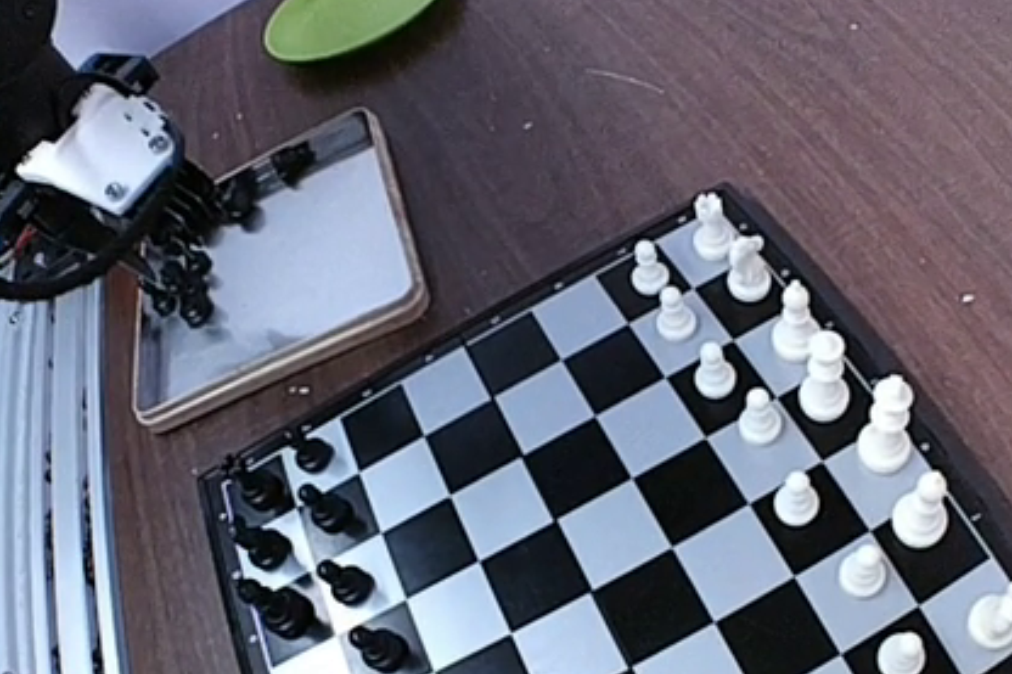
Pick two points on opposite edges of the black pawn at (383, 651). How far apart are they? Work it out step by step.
Physical size ≈ 2.3 cm
Edges: (357, 625), (400, 668)
Size in the image = √((400 - 357)² + (668 - 625)²) = 61 px
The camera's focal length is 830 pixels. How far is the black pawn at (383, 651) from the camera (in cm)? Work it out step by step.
Depth = focal length · physical size / size in the image = 830 · 2.3 / 61 = 31.3 cm
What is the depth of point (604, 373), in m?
0.327
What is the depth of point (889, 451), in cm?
26.4
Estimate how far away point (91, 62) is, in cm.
34.6
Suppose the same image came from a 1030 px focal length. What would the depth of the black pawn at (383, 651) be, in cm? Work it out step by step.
Depth = focal length · physical size / size in the image = 1030 · 2.3 / 61 = 38.8 cm
